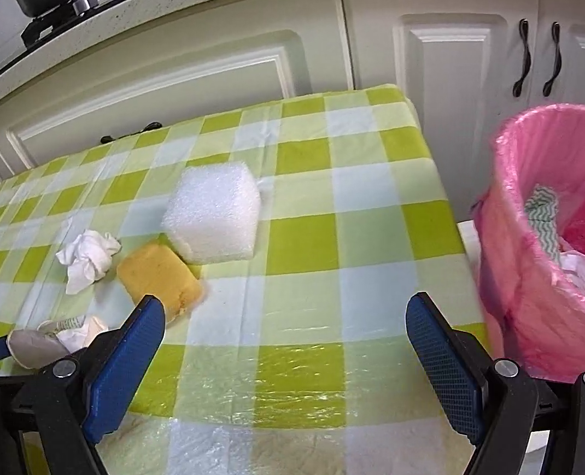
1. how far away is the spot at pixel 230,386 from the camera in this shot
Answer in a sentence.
I'd estimate 8.0 inches.
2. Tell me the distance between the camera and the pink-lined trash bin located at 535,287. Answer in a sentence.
The camera is 5.7 inches from the pink-lined trash bin located at 535,287.
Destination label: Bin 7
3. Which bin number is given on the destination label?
The destination label gives bin number 7.
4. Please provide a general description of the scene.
Several small objects, including a white block-shaped item, a yellow-orange item and a crumpled white piece, rest on a table with a green and white checked covering. Pale cabinets with dark handles stand in the background, and a container with a shiny pink lining is on the right. Blue gripper fingers are visible at the lower edge of the view.
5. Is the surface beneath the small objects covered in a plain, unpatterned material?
No, the surface has a checked pattern.
